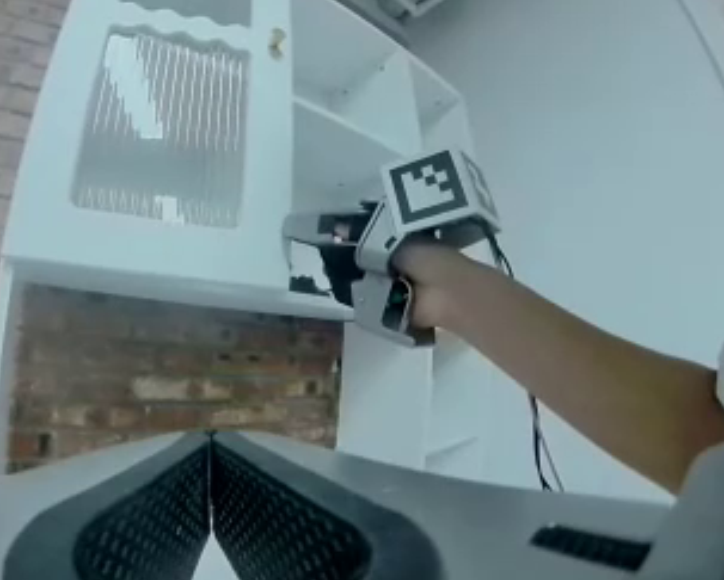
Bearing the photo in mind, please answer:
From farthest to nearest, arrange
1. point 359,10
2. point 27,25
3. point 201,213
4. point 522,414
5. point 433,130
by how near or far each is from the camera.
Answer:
point 359,10, point 522,414, point 433,130, point 27,25, point 201,213

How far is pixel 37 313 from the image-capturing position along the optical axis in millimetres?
439

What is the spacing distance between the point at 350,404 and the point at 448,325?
1.905 ft

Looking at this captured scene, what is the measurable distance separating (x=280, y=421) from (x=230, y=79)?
745 mm

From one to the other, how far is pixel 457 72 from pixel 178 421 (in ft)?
5.274

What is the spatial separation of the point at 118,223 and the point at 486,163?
132.9cm

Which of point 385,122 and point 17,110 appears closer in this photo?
point 17,110

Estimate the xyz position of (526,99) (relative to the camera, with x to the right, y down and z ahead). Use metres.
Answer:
(0.630, -0.647, 1.256)

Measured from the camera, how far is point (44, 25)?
0.428 metres

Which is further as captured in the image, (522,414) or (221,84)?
(522,414)

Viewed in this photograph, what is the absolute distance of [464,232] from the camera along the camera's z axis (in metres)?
0.325

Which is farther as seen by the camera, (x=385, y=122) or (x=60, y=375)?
(x=385, y=122)

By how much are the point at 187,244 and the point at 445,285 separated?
252 mm

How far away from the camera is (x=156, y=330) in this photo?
614 mm

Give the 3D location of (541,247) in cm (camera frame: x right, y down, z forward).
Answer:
(58.4, -12.7, 122.0)

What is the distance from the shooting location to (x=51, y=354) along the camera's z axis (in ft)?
1.496

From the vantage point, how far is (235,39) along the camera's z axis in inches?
15.19

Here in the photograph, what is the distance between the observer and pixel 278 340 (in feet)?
2.785

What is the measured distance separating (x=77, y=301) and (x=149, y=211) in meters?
0.340

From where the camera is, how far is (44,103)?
23.6 cm

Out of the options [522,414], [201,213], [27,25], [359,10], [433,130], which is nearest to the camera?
[201,213]

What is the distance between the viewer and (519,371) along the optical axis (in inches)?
12.23

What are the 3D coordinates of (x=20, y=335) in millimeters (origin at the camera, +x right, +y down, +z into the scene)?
(-549, 94, 415)
